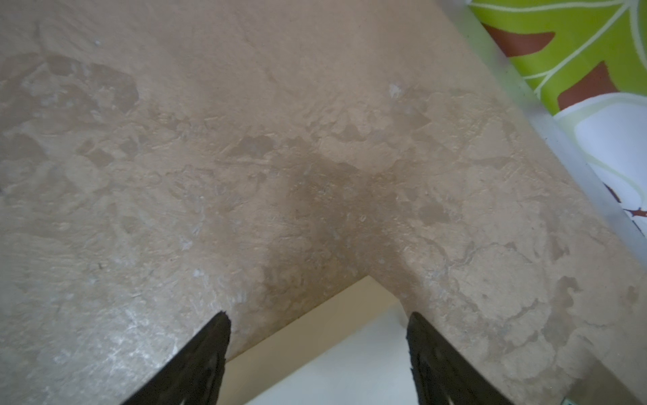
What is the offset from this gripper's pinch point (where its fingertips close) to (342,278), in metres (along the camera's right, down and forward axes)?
(0.013, -0.007, 0.037)

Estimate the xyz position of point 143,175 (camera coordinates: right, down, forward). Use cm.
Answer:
(-8.9, -1.1, 11.3)

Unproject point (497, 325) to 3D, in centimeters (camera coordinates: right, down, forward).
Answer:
(11.8, 7.9, 15.1)

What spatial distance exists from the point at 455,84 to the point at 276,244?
5.79 inches

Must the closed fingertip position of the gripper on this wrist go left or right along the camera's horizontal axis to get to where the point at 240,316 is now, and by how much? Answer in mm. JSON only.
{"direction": "left", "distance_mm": 43}

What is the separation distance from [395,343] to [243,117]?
12.7 centimetres

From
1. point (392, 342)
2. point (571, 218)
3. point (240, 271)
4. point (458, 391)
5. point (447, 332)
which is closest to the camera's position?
point (458, 391)

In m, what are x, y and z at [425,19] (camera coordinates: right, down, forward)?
(0.067, -0.107, 0.144)

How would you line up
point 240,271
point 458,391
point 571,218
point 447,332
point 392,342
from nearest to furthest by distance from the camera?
point 458,391, point 392,342, point 240,271, point 447,332, point 571,218

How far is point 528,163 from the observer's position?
0.16 meters

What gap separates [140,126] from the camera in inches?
4.46

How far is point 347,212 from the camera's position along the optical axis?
0.13 meters

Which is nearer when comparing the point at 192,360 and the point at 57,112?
the point at 192,360

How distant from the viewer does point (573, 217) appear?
0.540 feet

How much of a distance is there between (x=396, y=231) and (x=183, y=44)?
15.2 cm

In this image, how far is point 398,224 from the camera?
0.14m

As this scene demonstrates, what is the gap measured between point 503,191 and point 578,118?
0.325 ft

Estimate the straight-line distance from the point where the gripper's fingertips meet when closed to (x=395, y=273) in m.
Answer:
0.06

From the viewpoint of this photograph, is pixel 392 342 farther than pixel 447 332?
No

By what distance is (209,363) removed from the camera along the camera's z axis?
0.08 metres

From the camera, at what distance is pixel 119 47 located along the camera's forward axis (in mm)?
112

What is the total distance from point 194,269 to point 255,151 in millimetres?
66

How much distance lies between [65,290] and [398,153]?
184mm

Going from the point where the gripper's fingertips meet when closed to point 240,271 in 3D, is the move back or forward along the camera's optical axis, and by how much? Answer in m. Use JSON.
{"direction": "forward", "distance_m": 0.026}

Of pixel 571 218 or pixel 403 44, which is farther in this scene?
pixel 571 218

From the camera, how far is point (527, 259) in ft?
0.51

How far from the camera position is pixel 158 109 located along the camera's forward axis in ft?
0.38
